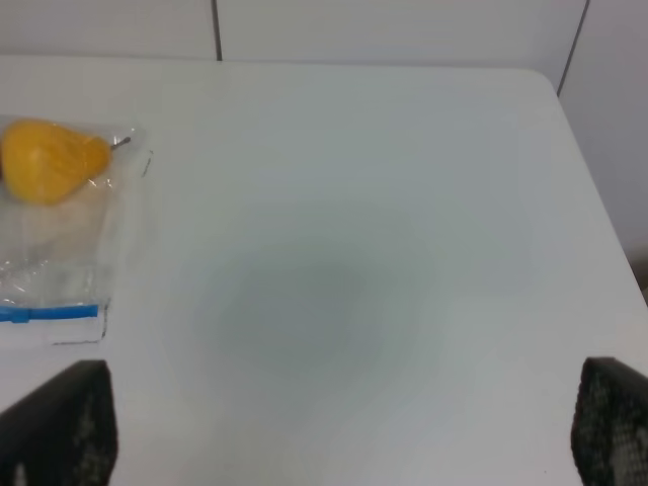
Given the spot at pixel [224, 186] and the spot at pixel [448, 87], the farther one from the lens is the spot at pixel [448, 87].
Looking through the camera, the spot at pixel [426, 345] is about 45.5 cm away.
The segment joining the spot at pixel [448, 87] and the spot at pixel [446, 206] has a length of 19.3 cm.
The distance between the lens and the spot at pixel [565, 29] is 69.5 cm.
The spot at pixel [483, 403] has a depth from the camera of 42.5 cm.
